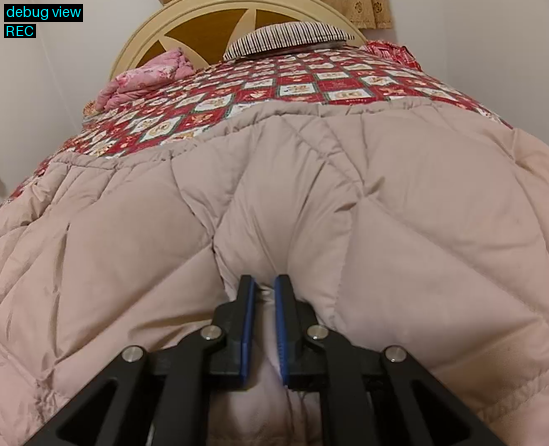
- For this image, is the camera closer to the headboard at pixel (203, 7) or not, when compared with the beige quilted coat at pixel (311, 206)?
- No
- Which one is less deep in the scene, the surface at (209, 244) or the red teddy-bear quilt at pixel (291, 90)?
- The surface at (209, 244)
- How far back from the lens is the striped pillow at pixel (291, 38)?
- 92cm
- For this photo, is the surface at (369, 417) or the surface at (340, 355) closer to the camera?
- The surface at (369, 417)
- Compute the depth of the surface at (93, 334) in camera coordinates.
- 10cm
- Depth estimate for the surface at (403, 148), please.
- 14cm
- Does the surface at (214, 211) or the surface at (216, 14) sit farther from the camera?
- The surface at (216, 14)
